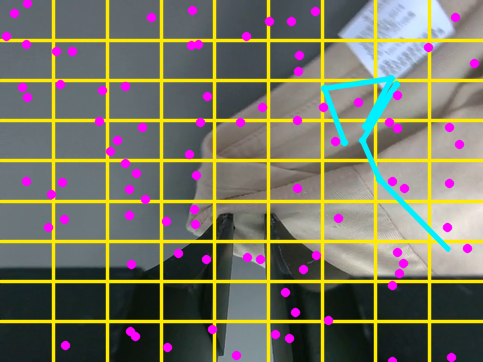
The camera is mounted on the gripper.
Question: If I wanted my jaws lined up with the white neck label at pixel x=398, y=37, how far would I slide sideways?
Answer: Right 5.6 centimetres.

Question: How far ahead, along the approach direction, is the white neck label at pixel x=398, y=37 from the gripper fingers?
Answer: Roughly 3.0 centimetres.

